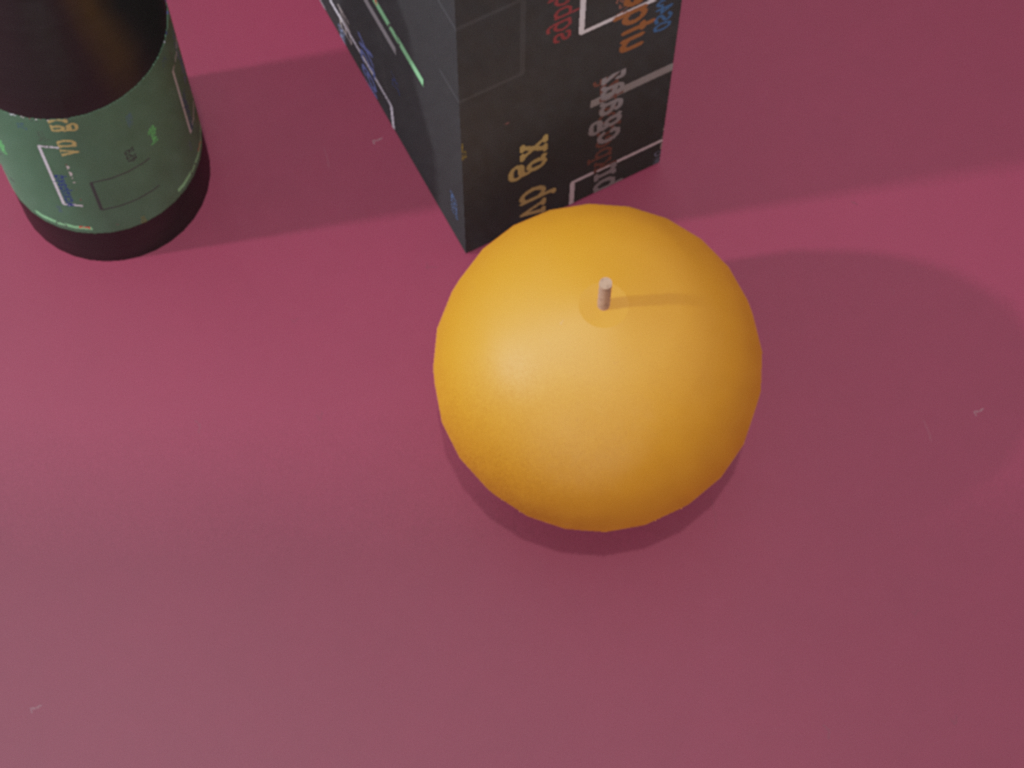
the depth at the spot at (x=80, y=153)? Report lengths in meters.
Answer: 0.436 m.
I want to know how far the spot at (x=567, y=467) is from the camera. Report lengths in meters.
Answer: 0.412 m.
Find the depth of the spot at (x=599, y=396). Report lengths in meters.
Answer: 0.407 m.
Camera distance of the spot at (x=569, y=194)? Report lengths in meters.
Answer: 0.484 m.
